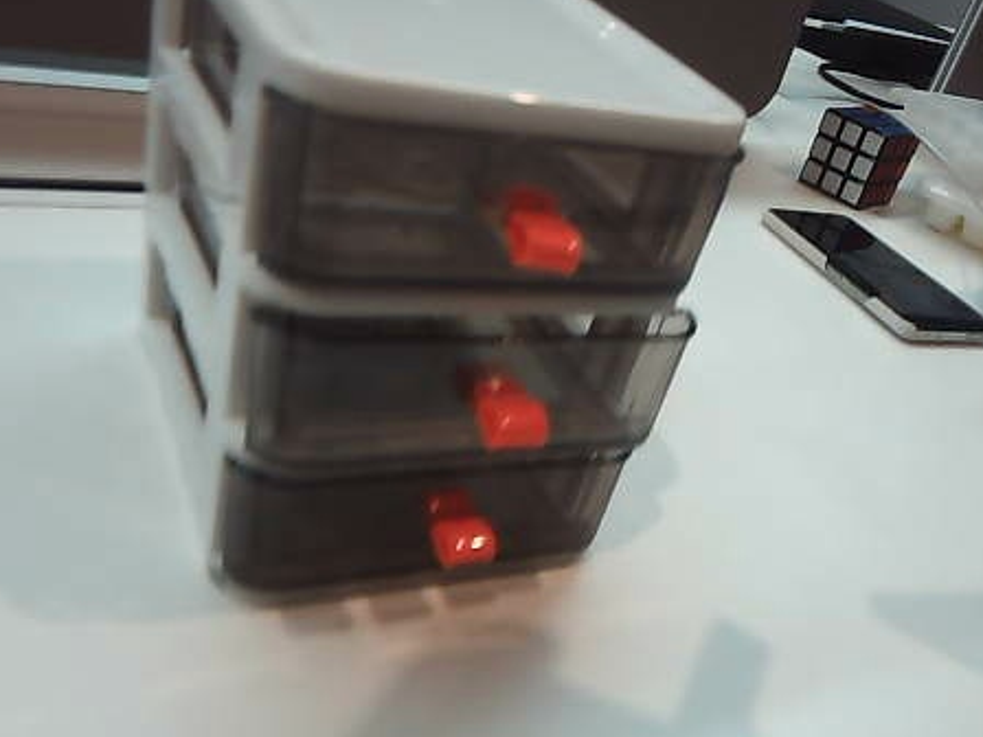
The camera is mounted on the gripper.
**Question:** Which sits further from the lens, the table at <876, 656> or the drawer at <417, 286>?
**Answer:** the table

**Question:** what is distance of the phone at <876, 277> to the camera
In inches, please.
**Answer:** approx. 25.5 inches

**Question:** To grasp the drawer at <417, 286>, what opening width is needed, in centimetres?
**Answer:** approx. 3.8 centimetres

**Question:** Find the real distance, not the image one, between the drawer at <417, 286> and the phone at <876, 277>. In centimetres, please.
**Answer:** approx. 47.2 centimetres

